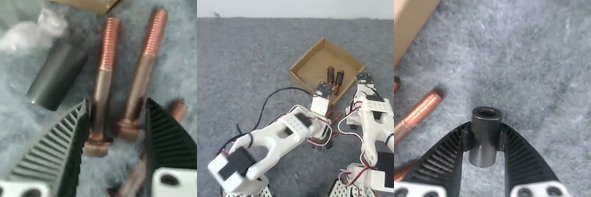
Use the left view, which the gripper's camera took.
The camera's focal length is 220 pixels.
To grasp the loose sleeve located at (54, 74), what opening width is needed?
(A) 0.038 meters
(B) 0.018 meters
B
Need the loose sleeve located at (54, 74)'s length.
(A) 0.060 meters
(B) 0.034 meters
B
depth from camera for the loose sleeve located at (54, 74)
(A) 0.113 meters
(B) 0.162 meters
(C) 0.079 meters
A
